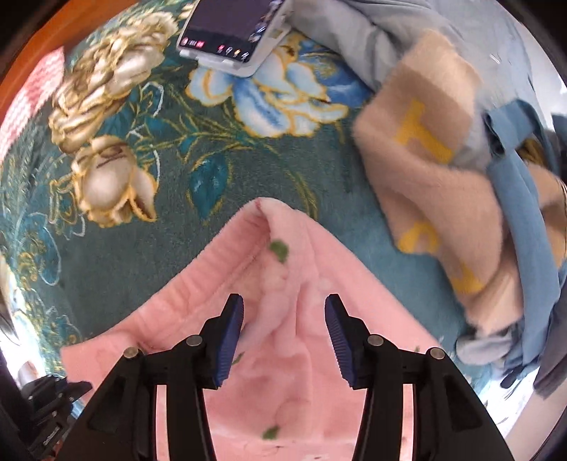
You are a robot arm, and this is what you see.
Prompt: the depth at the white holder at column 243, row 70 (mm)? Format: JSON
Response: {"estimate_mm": 202}

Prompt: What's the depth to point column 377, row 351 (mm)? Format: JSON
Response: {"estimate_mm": 68}

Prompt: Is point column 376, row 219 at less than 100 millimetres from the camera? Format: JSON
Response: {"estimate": false}

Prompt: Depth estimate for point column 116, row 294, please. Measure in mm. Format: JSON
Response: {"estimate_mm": 194}

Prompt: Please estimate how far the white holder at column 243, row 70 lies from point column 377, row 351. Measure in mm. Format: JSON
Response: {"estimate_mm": 296}

